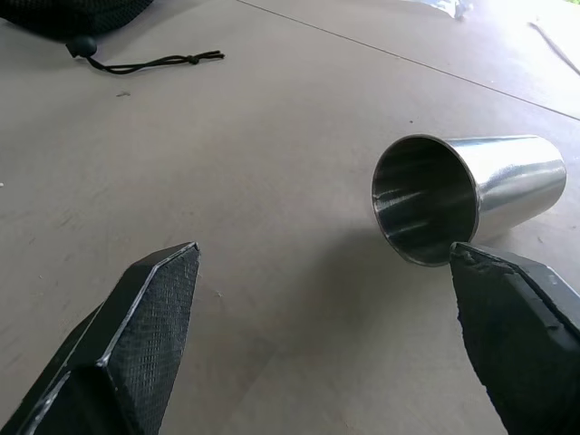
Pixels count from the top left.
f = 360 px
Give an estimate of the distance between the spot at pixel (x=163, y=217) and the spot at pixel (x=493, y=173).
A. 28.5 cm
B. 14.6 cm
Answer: B
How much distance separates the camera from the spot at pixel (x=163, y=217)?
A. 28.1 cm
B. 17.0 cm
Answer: B
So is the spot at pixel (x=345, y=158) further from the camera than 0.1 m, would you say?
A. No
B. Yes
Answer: B
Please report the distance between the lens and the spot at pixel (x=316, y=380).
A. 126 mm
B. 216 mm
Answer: A
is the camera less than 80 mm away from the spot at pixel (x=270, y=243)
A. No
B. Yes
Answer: A
